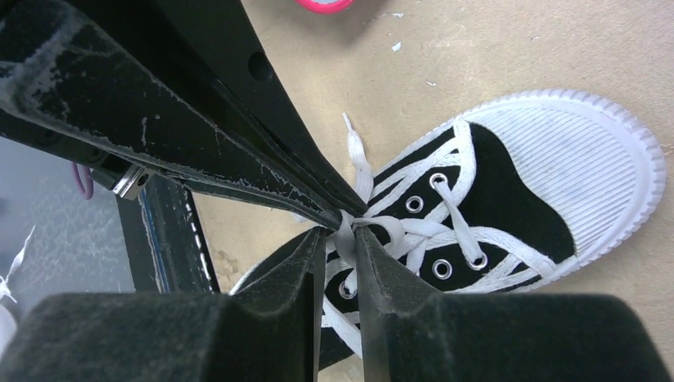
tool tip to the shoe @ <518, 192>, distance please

79 mm

